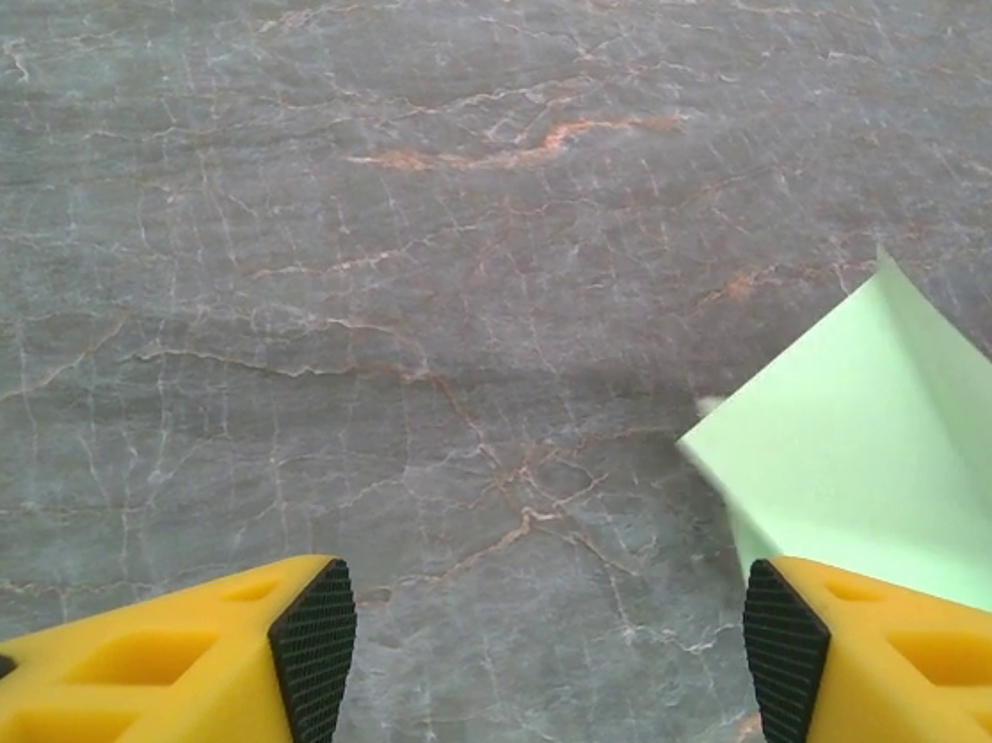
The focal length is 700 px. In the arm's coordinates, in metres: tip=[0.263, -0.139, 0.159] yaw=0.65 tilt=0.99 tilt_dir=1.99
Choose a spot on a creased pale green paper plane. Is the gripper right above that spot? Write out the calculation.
Creased pale green paper plane: pixel (882, 455)
Going straight down, the gripper lands at: (404, 660)
Offset right in the image ≈ 0.118 m
Offset up in the image ≈ 0.049 m
Image right, in the arm's axes = (cos(yaw), sin(yaw)) = (cos(0.65), sin(0.65)) = (0.796, 0.605)
Image up, in the arm's axes = (-sin(yaw), cos(yaw)) = (-0.605, 0.796)
Move = offset right × image right + offset up × image up = 0.118 × (0.796, 0.605) + 0.049 × (-0.605, 0.796) = (0.064, 0.110) m
Goal = tip + move = (0.263, -0.139) + (0.064, 0.110) = (0.327, -0.029) m
Length of the move = √(0.064² + 0.110²) = 0.127 m
Lined up (within 0.02 m)? 0.127 ≥ 0.02, so no
